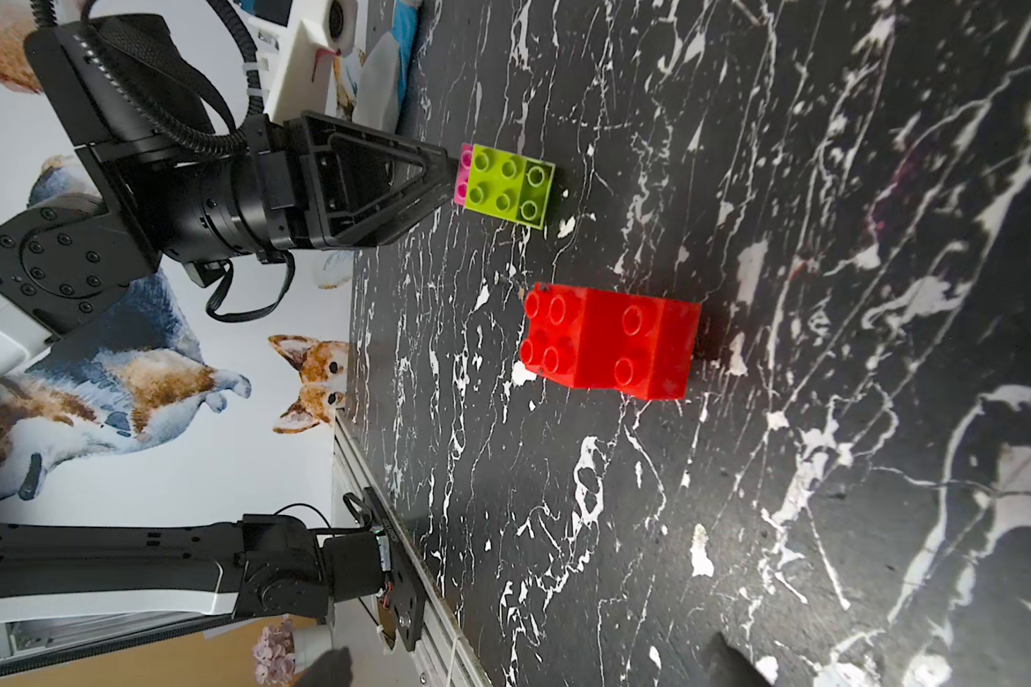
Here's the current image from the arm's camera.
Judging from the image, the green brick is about 4 centimeters long.
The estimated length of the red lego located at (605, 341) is 6 centimeters.
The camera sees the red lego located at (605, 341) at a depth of 16 centimeters.
